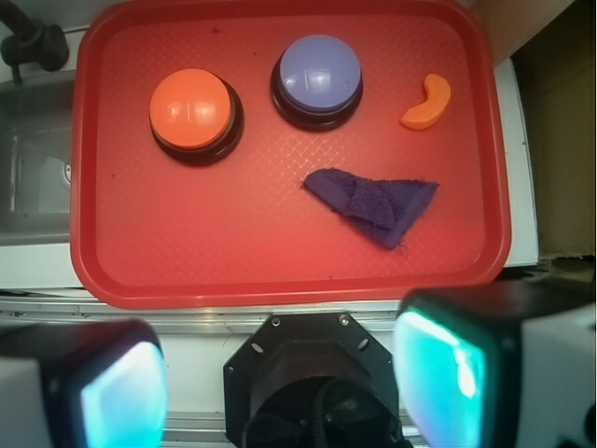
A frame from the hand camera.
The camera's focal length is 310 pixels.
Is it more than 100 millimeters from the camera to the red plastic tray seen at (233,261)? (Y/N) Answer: Y
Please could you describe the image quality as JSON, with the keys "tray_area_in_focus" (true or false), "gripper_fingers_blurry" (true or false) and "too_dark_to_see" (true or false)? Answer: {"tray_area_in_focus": true, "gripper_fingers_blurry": true, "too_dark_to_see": false}
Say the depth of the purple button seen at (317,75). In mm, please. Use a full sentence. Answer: The camera's distance to the purple button seen at (317,75) comes out to 250 millimeters.
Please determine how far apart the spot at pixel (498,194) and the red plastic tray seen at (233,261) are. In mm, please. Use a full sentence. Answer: The direct distance between the spot at pixel (498,194) and the red plastic tray seen at (233,261) works out to 251 millimeters.
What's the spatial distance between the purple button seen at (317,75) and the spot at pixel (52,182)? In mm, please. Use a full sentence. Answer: The straight-line distance between the purple button seen at (317,75) and the spot at pixel (52,182) is 268 millimeters.
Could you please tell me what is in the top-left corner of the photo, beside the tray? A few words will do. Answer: A grey sink with a dark faucet
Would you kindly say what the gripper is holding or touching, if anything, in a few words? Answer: Nothing; the gripper is empty
